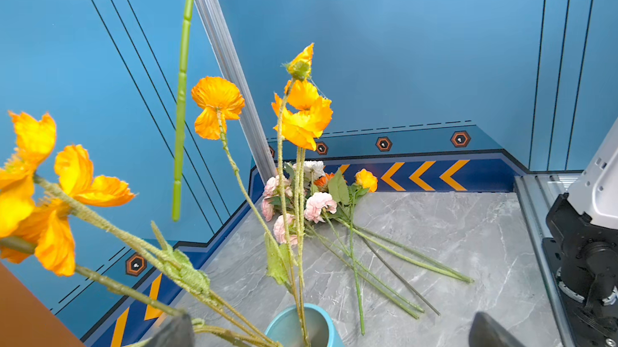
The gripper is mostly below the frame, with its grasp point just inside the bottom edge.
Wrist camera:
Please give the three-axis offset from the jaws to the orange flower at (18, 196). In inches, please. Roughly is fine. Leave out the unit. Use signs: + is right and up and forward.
[-6, +1, +2]
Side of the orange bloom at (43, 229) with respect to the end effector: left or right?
left
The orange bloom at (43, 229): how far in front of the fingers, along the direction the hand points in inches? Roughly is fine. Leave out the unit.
3
